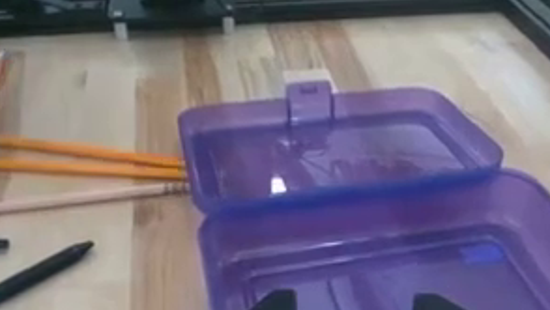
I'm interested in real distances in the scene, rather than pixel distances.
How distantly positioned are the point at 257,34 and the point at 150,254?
0.32 metres

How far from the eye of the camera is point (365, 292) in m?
0.35

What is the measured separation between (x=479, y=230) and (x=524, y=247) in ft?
0.10

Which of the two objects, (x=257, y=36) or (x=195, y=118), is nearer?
(x=195, y=118)

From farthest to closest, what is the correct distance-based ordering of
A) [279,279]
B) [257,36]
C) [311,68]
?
[257,36] > [311,68] > [279,279]

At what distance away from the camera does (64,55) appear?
1.956 ft

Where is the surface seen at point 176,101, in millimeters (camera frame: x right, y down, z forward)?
(-83, -44, 529)

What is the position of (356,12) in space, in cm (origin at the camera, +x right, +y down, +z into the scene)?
(8.9, -15.3, 67.1)

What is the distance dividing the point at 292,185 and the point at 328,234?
58 millimetres

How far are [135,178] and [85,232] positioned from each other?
0.06m

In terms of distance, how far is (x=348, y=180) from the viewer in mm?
437

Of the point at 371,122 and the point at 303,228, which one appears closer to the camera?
the point at 303,228

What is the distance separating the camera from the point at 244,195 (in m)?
0.42

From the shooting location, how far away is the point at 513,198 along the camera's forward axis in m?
0.39

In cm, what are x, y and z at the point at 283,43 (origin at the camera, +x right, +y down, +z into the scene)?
(0.9, -11.0, 62.1)

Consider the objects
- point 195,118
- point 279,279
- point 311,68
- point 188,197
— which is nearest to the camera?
point 279,279

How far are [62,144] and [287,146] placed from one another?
17.0 cm

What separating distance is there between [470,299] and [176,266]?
17.8 cm

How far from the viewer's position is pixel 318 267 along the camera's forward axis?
0.37m

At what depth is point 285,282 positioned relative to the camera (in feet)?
1.18

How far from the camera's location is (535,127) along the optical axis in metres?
0.50

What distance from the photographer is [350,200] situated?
1.261 feet
